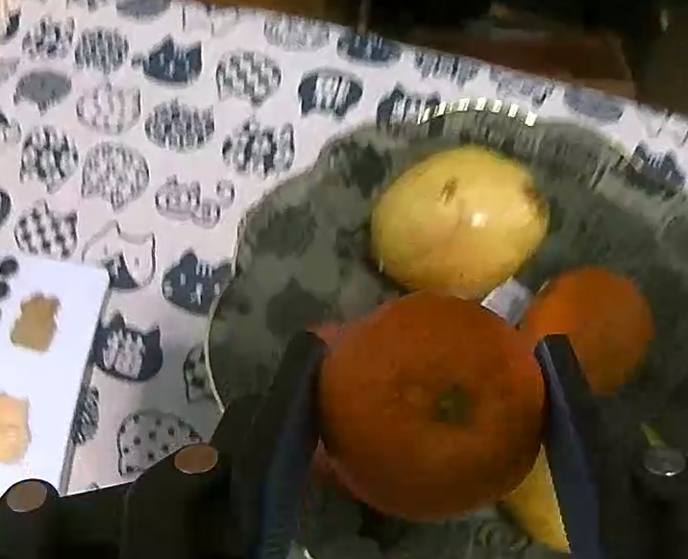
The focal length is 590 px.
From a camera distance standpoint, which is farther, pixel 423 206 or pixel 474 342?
pixel 423 206

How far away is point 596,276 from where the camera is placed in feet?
0.784

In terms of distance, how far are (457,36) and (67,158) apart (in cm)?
58.1

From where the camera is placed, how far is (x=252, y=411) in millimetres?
95

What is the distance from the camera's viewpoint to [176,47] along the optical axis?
346 millimetres

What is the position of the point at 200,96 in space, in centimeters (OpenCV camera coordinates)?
(-8.9, -10.7, 33.7)

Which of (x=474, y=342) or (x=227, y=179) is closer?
(x=474, y=342)

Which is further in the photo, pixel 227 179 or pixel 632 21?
pixel 632 21

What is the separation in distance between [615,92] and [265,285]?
0.562 metres

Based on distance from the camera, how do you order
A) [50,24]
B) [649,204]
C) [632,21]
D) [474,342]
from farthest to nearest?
[632,21]
[50,24]
[649,204]
[474,342]

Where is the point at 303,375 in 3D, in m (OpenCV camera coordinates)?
(-0.007, 0.017, 0.103)

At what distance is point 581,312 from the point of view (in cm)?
22.9

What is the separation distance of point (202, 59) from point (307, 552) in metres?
0.285

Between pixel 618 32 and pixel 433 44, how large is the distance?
0.259 metres

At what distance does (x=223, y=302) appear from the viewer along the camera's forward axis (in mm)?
248

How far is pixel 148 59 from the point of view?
0.345 metres

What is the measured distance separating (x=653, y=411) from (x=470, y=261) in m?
0.122

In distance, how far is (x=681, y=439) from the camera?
0.770ft

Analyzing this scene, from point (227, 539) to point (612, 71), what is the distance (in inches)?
29.58

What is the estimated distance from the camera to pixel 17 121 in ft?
1.052

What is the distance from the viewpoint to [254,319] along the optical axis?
10.89 inches

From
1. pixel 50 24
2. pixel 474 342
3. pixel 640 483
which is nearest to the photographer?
pixel 640 483

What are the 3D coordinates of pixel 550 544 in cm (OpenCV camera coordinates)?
(7.6, 10.7, 20.6)
